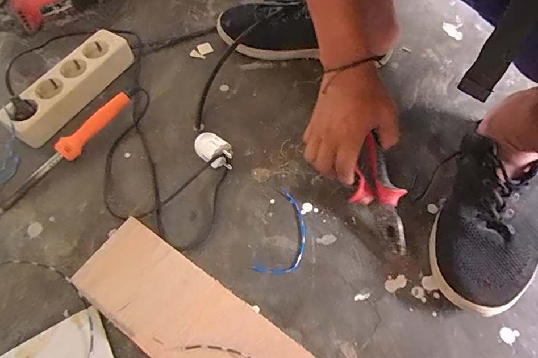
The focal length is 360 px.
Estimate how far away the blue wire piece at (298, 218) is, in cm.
43.1
